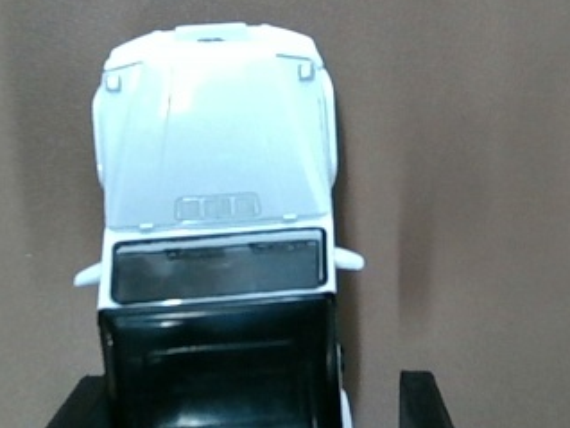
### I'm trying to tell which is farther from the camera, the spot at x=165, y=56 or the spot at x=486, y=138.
the spot at x=486, y=138

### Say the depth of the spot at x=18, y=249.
17.5 cm

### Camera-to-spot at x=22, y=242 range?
17.5 cm

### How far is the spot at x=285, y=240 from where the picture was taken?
14.2 cm

